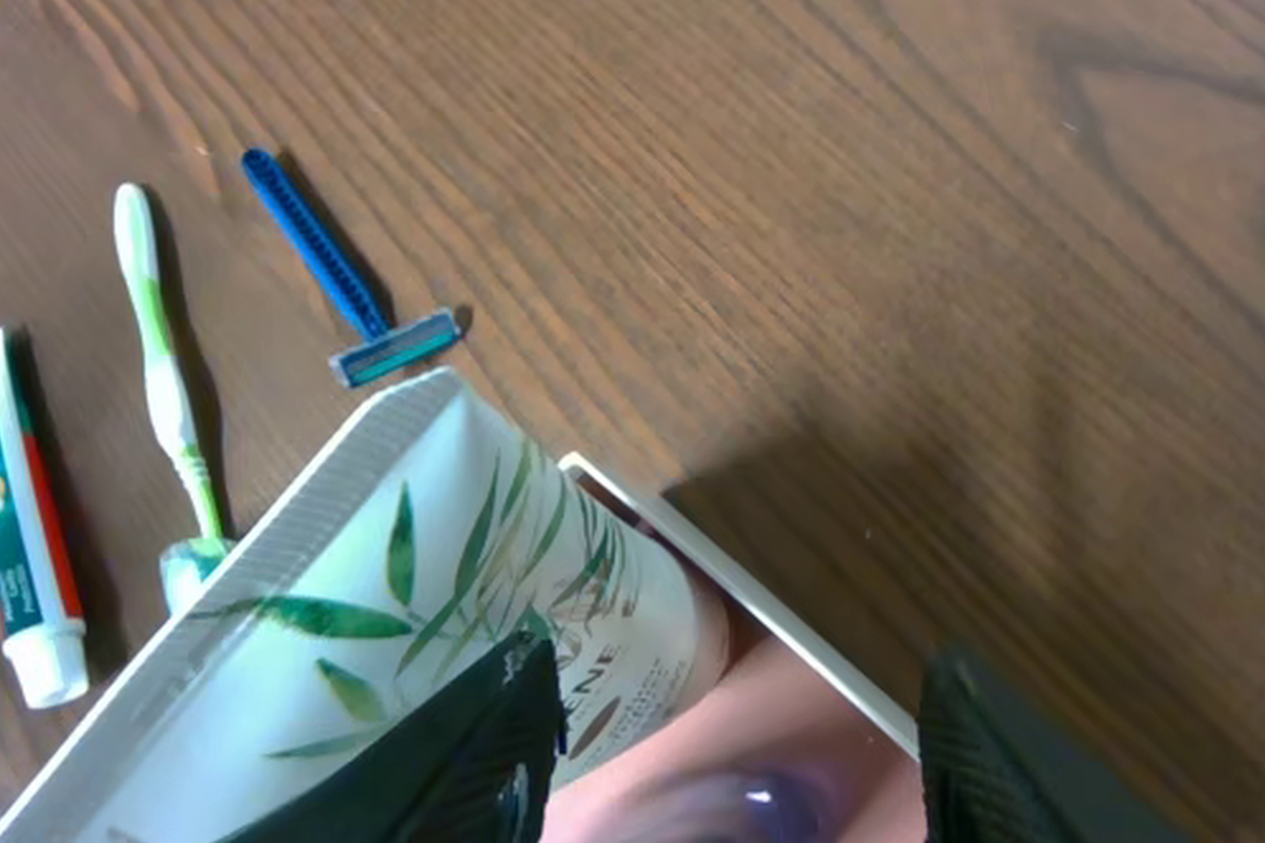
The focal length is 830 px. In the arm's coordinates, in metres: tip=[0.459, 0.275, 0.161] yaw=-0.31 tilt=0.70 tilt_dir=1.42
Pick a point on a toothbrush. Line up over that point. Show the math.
Toothbrush: at (135, 227)
Going straight down, the gripper lands at: (799, 653)
Offset right in the picture ~ -0.250 m
Offset up in the picture ~ 0.152 m
Picture right, in the arm's axes = (cos(yaw), sin(yaw)) = (cos(-0.31), sin(-0.31)) = (0.952, -0.305)
Picture up, in the arm's axes = (-sin(yaw), cos(yaw)) = (0.305, 0.952)
Move = offset right * picture right + offset up * picture up = -0.250 * (0.952, -0.305) + 0.152 * (0.305, 0.952) = (-0.192, 0.221) m
Target = tip + move = (0.459, 0.275) + (-0.192, 0.221) = (0.267, 0.496) m
Length of the move = sqrt((-0.192)**2 + 0.221**2) = 0.293 m
Lined up before the move (within 0.02 m)? 0.293 >= 0.02, so no
